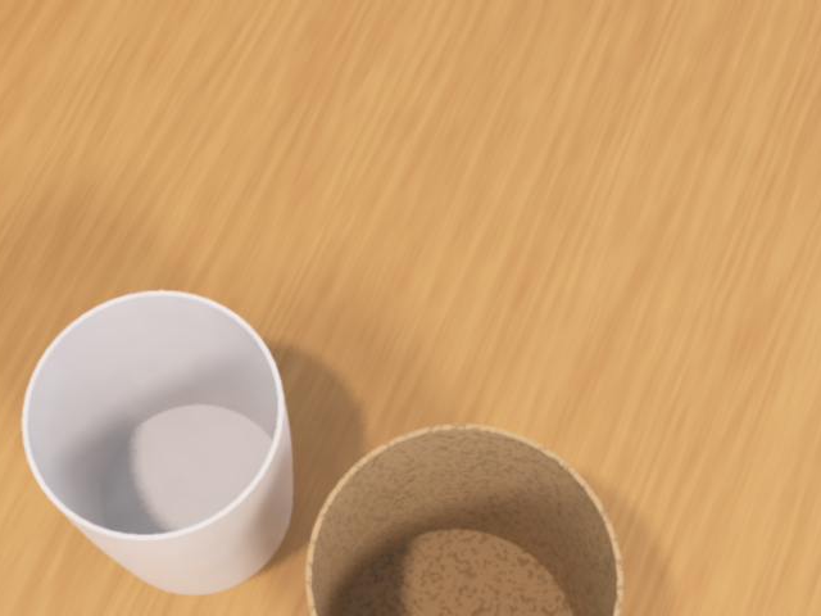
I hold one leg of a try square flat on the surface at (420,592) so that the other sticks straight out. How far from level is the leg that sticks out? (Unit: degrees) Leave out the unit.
90
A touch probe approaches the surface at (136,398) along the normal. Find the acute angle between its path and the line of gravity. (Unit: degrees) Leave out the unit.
86
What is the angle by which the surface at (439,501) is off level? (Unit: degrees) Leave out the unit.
89
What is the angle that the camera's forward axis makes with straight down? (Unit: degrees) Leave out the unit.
23
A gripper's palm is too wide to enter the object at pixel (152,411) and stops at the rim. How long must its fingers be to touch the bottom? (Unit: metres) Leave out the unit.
0.085
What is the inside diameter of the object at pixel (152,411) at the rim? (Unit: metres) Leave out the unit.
0.073
